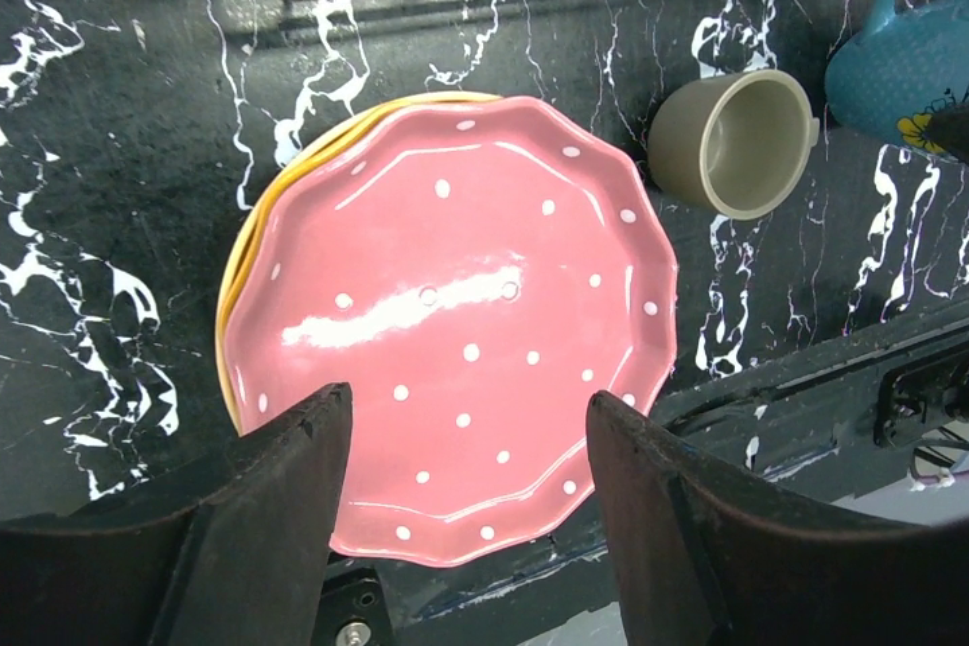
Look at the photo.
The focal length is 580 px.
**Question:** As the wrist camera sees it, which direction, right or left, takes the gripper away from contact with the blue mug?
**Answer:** left

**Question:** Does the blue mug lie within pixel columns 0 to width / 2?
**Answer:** no

